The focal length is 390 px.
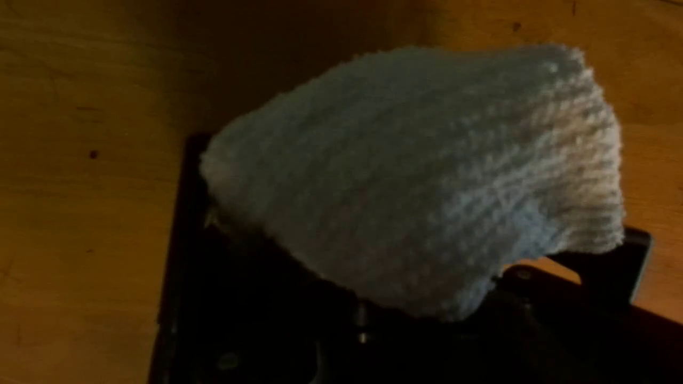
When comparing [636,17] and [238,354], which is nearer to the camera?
[238,354]

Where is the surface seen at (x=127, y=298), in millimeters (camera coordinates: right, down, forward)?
(-128, 62, 232)

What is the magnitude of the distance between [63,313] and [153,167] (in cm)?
10.3

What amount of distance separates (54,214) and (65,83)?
72 mm

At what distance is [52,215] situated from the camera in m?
0.22

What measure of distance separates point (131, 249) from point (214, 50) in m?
0.12

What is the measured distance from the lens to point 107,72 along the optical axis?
0.677 ft

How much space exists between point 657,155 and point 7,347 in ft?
1.39

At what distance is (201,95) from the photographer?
0.706 ft

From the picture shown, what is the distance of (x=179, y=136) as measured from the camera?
0.715 ft

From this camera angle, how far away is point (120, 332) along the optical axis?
0.771 ft

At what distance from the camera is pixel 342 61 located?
22.2 cm

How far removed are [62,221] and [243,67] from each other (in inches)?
5.20

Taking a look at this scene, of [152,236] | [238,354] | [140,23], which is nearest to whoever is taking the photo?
[238,354]

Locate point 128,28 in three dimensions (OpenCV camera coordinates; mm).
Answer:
(-112, -87, 204)

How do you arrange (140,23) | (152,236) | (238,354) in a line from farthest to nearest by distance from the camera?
(152,236) → (140,23) → (238,354)

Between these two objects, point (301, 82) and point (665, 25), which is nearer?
point (301, 82)

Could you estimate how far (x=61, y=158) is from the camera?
21.2cm

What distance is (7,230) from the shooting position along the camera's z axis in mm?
215

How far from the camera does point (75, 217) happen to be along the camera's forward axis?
0.717 ft

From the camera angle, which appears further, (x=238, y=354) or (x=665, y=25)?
(x=665, y=25)

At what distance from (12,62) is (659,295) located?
16.97 inches

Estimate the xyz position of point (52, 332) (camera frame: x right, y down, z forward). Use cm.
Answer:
(-17.0, 8.1, 22.9)
